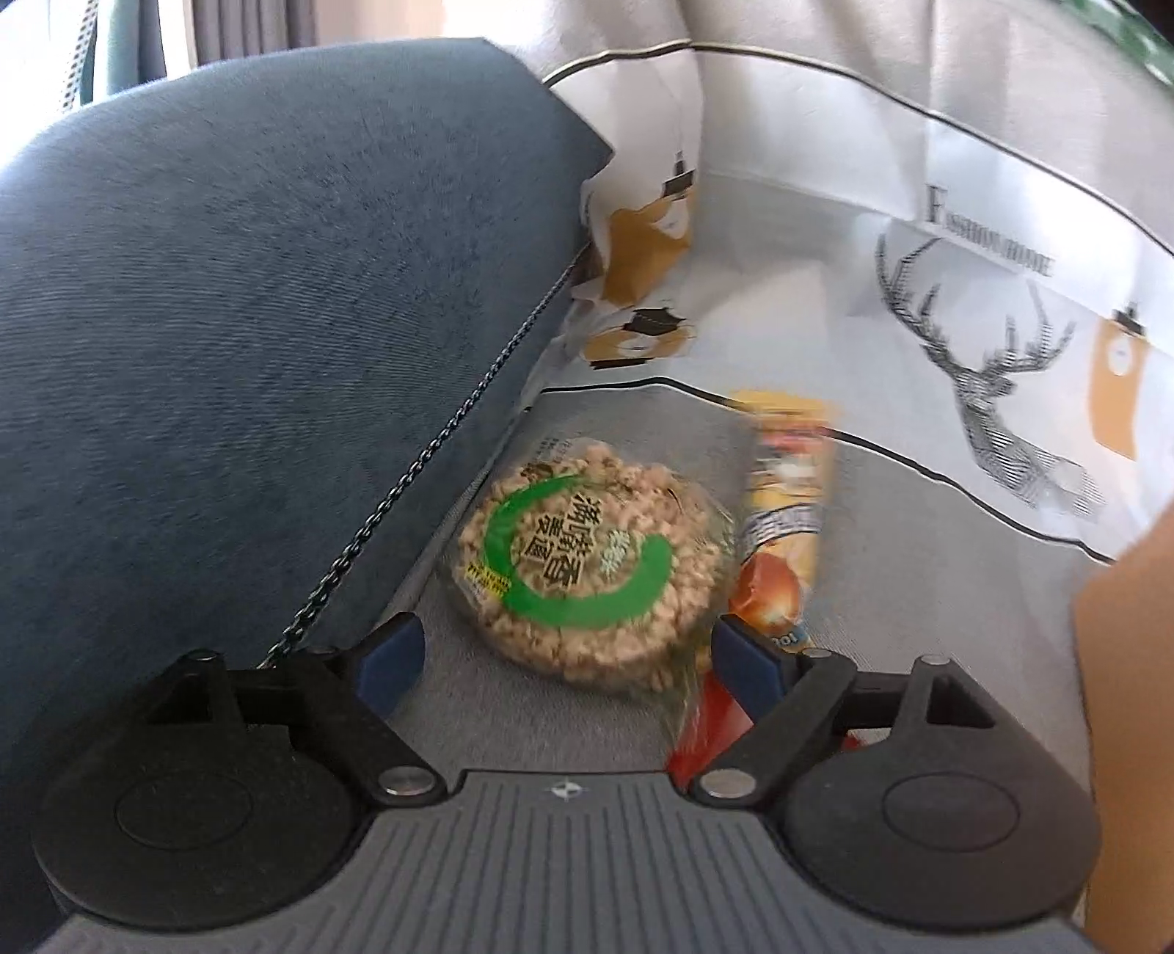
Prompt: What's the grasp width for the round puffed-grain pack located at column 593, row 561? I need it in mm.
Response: 83 mm.

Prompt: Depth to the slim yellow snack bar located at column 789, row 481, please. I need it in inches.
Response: 7.1 in.

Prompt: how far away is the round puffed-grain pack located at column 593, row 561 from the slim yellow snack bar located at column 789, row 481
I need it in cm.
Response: 7.6 cm.

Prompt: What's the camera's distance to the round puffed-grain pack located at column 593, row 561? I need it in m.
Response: 0.158 m.

